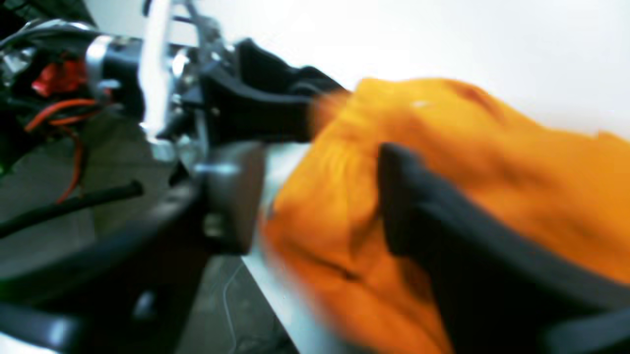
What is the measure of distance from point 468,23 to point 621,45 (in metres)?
0.088

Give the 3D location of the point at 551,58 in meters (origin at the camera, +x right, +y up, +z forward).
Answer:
(0.151, 0.076, 0.170)

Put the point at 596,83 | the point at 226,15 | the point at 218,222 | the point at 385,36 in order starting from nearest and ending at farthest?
the point at 218,222 < the point at 596,83 < the point at 385,36 < the point at 226,15

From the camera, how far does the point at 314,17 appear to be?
0.837 feet

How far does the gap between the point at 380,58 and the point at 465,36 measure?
0.202 ft

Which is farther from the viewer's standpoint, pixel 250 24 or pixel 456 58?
pixel 250 24

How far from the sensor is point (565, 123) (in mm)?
158

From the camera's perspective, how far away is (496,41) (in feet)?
0.611

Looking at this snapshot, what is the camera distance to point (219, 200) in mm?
84

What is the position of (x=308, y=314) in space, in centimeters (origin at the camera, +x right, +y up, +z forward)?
(-0.5, -9.5, 18.5)

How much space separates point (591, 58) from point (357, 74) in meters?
0.148

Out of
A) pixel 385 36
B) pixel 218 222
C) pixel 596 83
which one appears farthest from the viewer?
pixel 385 36

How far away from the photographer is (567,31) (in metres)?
0.170

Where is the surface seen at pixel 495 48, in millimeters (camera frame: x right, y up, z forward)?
(124, 89, 185)

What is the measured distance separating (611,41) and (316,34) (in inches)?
8.12

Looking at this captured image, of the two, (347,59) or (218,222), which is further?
(347,59)

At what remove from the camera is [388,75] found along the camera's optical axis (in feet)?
0.693

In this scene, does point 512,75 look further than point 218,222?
Yes

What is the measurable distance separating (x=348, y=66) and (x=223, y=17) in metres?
0.182

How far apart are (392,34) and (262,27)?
0.138 m

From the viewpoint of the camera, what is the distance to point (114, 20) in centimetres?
41.3

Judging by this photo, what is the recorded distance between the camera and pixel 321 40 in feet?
0.807

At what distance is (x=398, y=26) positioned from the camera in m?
0.219
